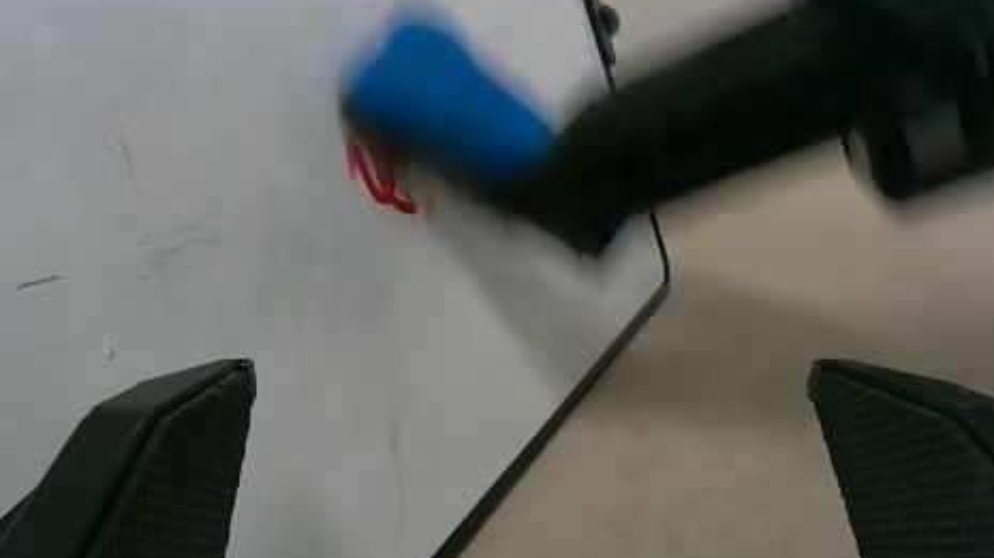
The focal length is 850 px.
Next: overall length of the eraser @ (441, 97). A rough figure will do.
It measures roughly 39 mm.
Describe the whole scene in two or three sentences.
A white board with a dark edge fills the left side of the view, with some red marks and faint dark smudges on it. A blurry black robotic arm reaches in from the right, with a blue object at its end over the red marks. Beyond the board is a plain beige surface, and two dark ribbed gripper fingers show at the bottom corners.
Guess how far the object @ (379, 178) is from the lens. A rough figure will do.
Looks like 179 mm.
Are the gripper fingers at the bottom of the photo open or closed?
Open, spread wide apart
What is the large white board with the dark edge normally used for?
It is normally used for writing or drawing on with markers that can be wiped off.
